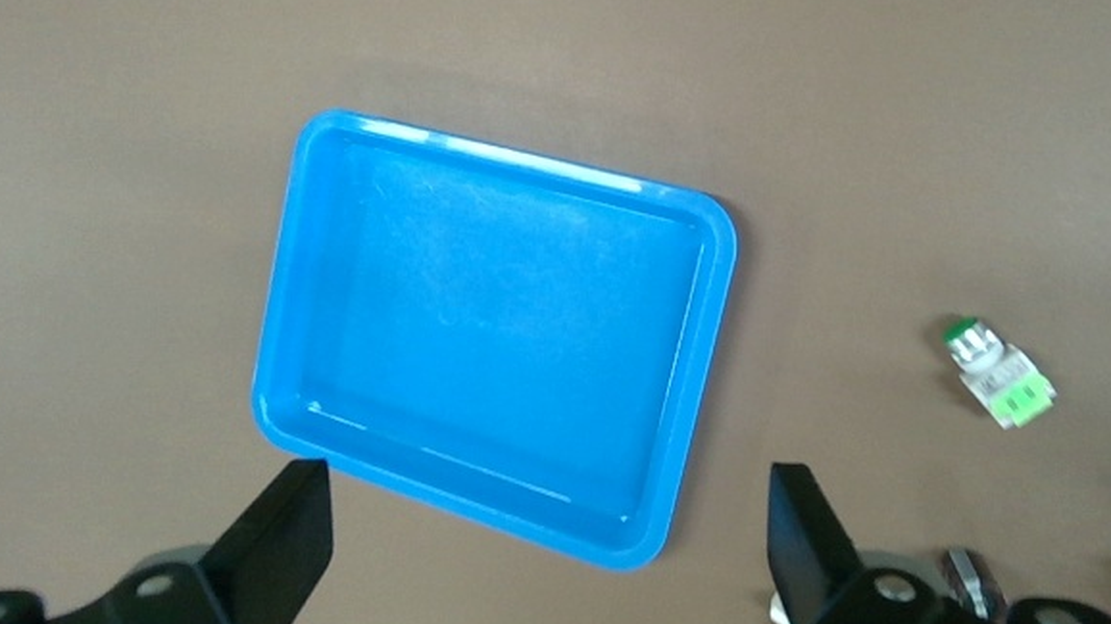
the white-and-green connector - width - 37 millimetres
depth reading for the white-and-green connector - 436 millimetres
